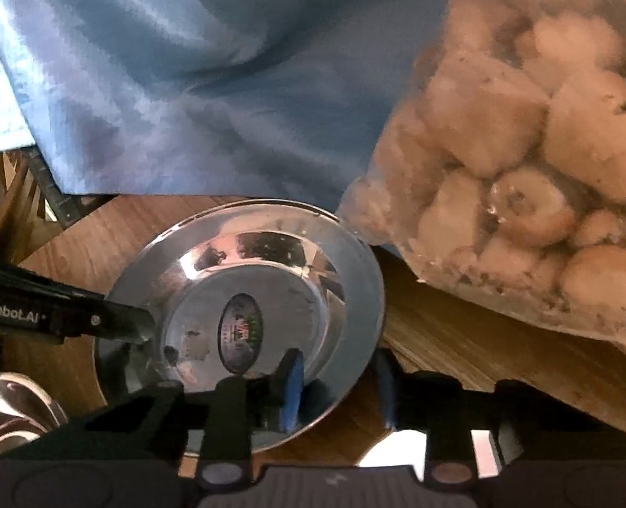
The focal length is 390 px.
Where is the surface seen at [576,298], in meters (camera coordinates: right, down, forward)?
(0.060, 0.010, 0.074)

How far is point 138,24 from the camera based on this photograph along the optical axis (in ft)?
0.76

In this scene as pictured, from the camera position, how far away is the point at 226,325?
19.2 cm

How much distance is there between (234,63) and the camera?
260mm

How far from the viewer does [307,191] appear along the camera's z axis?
213 mm

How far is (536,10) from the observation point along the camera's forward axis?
65mm

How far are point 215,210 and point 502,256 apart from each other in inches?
6.44

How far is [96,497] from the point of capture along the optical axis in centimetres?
4.5

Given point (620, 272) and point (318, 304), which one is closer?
point (620, 272)

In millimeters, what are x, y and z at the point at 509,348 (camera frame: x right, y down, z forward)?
(97, 47, 173)

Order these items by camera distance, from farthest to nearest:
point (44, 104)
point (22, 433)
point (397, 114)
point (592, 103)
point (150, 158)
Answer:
point (150, 158)
point (44, 104)
point (22, 433)
point (397, 114)
point (592, 103)

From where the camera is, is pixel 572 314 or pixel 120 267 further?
pixel 120 267

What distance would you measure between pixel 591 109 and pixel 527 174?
0.074 ft

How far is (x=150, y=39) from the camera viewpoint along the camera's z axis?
245mm

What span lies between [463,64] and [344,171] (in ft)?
0.35

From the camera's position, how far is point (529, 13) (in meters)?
0.07

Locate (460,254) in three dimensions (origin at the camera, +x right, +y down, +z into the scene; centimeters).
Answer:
(3.8, 0.0, 9.7)

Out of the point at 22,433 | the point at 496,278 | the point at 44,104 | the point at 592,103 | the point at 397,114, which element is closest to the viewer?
the point at 592,103

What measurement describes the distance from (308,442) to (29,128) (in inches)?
12.54

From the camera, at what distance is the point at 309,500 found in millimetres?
48

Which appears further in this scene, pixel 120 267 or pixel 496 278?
pixel 120 267

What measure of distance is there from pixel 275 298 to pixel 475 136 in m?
0.13

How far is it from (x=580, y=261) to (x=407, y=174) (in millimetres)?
55
